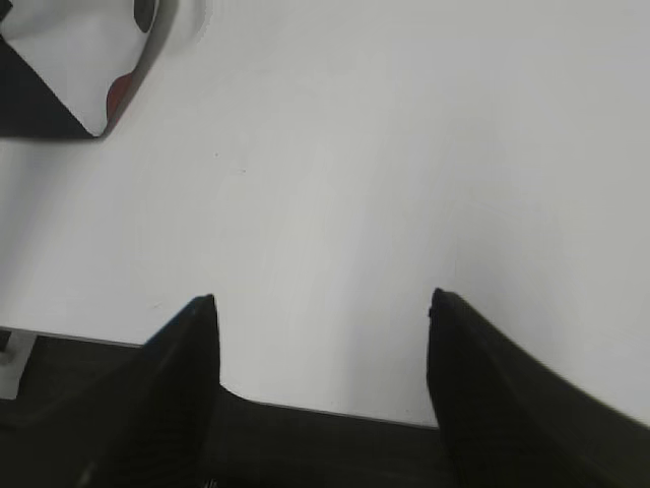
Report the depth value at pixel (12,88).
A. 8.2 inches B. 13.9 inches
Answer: B
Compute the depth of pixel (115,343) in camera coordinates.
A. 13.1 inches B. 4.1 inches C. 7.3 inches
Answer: A
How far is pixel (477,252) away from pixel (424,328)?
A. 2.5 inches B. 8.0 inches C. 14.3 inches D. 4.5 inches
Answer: A
